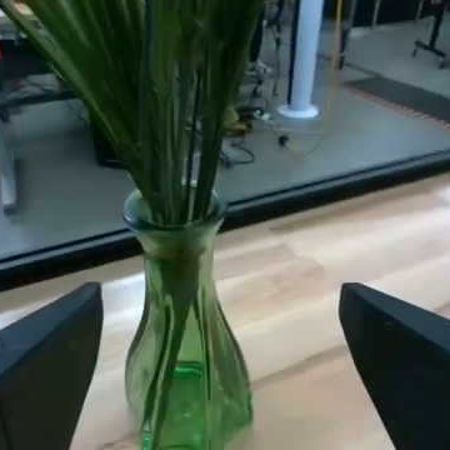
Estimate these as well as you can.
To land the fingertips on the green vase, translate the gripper 0.010 meters left, 0.059 meters down and 0.036 meters forward.
